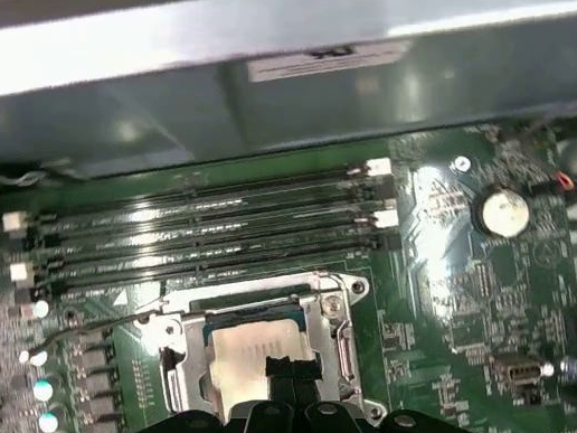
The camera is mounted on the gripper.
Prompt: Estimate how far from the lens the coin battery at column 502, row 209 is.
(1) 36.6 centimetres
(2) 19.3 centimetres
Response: 2

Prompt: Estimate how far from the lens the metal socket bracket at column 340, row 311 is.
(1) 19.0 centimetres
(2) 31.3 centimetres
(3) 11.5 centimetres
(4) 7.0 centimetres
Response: 1

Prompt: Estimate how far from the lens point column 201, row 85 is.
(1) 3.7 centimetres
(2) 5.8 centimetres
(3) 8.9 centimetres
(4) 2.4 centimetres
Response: 3

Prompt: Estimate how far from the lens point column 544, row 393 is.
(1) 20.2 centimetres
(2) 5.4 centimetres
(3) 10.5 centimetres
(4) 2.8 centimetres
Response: 1

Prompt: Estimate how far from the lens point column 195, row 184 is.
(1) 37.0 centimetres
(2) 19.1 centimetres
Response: 2

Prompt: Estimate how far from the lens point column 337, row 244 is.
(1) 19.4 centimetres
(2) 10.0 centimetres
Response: 1

